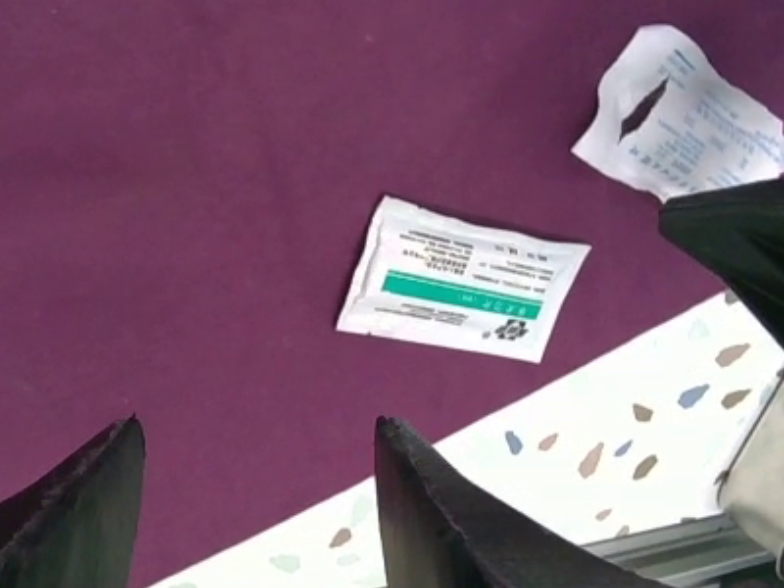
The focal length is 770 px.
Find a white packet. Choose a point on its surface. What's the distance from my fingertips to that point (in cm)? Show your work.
Where the fingertips would meet: at (260, 429), depth ≈ 14.8 cm
White packet: at (440, 281), depth ≈ 26.2 cm
Ahead = object depth - fingertip depth = 26.2 - 14.8 = 11.4 cm
Right of the fingertips ≈ 5.5 cm
Down from the fingertips ≈ -3.2 cm
Distance = sqrt(ahead^2 + right^2 + down^2) = sqrt(11.4^2 + 5.5^2 + (-3.2)^2) = 13.1 cm
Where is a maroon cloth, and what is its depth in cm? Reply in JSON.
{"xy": [48, 110], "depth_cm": 19.5}
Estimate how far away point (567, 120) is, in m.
0.257
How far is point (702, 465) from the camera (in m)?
0.393
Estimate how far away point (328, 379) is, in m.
0.266
